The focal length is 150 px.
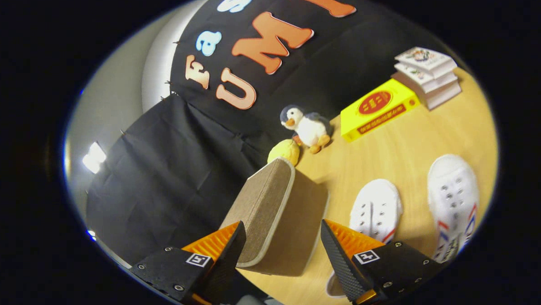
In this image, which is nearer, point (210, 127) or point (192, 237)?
point (192, 237)

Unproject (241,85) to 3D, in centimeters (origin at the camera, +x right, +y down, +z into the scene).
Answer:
(-18.2, -46.9, 81.5)

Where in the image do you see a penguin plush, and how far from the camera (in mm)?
[306,125], 525 mm

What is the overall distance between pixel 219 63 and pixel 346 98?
2.533ft

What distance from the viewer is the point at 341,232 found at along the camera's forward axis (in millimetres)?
98

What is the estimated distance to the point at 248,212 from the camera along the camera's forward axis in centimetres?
23.9

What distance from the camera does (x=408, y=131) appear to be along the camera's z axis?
22.0 cm

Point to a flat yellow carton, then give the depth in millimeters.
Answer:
[376, 109], 317 millimeters

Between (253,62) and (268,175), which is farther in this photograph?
(253,62)

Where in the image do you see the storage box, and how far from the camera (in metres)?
[277,211], 0.240 metres

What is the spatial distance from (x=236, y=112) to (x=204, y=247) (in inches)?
41.97

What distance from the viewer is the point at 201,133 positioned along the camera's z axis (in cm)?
116.1

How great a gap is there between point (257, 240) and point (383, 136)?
37.4 centimetres

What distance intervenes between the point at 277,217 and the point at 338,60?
68.8 cm

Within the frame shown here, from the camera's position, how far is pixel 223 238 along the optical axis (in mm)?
99

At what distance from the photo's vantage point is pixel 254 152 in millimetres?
1185

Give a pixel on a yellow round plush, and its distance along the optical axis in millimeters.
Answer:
(285, 151), 603 millimeters

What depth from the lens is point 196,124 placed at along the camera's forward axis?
3.869 ft

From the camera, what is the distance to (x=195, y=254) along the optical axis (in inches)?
2.48

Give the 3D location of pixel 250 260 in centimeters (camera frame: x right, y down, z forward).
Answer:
(-3.4, 18.3, 16.4)

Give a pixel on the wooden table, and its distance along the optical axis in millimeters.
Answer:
(408,143), 205 millimeters

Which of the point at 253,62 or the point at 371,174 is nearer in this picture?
the point at 371,174
